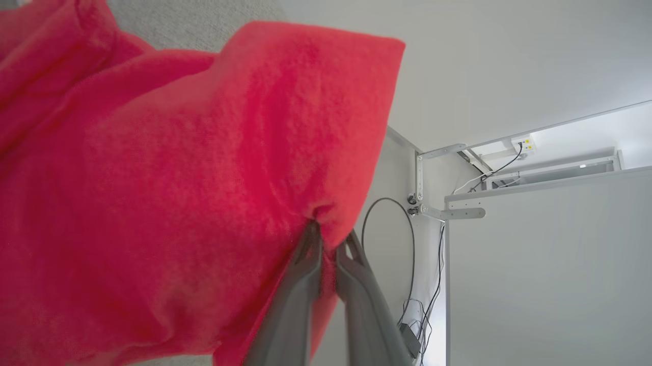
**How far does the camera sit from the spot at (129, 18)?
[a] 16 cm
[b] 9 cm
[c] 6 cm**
[a]

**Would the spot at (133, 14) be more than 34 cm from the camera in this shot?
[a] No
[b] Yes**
[a]

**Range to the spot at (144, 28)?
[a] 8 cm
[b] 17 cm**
[b]

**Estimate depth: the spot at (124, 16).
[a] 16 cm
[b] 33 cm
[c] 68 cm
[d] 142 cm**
[a]

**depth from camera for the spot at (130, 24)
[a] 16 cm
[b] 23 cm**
[a]

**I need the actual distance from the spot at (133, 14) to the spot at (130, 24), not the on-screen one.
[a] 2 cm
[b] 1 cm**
[b]

